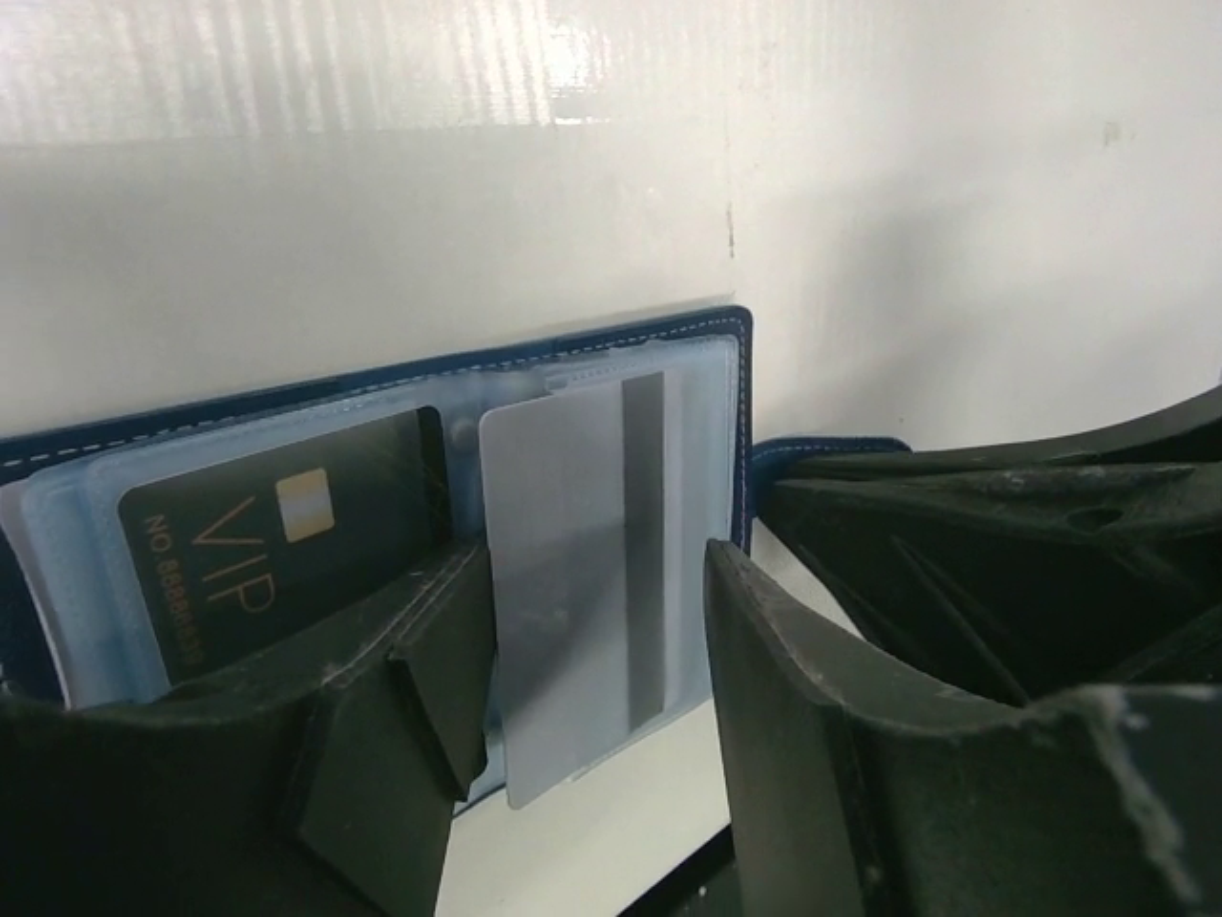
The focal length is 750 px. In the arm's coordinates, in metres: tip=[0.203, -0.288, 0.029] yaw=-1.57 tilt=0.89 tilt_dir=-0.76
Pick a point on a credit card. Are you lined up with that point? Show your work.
Credit card: pixel (252, 545)
Spot straight below the gripper: (573, 535)
Gap right in the image: about -0.059 m
Gap up in the image: about 0.011 m
Image right, in the arm's axes = (cos(yaw), sin(yaw)) = (cos(-1.57), sin(-1.57)) = (0.001, -1.000)
Image up, in the arm's axes = (-sin(yaw), cos(yaw)) = (1.000, 0.001)
Move = gap right * image right + gap up * image up = -0.059 * (0.001, -1.000) + 0.011 * (1.000, 0.001) = (0.011, 0.059) m
New position = tip + move = (0.203, -0.288) + (0.011, 0.059) = (0.214, -0.229) m
Distance to move = sqrt(0.011^2 + 0.059^2) = 0.060 m
Lined up (within 0.02 m)? 0.060 >= 0.02, so no
